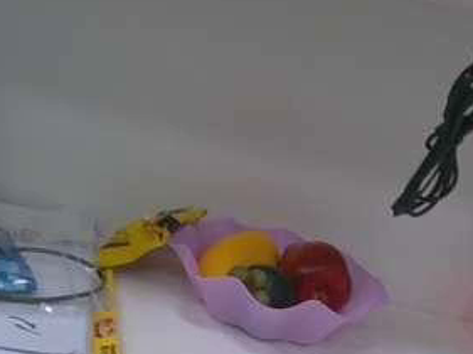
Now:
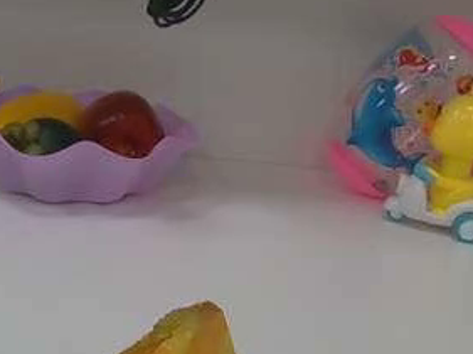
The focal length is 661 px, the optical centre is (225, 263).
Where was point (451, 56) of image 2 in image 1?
out of view
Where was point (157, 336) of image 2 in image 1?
out of view
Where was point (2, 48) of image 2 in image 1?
[211, 182]
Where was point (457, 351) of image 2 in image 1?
out of view
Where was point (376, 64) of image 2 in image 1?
out of view
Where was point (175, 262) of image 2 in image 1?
out of view
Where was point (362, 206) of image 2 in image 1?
out of view
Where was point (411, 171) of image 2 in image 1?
out of view
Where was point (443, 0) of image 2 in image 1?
out of view
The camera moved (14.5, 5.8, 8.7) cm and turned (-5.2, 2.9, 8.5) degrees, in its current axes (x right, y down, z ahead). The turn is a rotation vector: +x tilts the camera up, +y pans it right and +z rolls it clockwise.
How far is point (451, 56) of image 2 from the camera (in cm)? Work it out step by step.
In image 1: out of view, so can't triangulate
Depth by eye ~ 57.6 cm
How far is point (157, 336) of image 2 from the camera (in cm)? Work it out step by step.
In image 1: out of view, so can't triangulate
Depth by eye ~ 24.8 cm
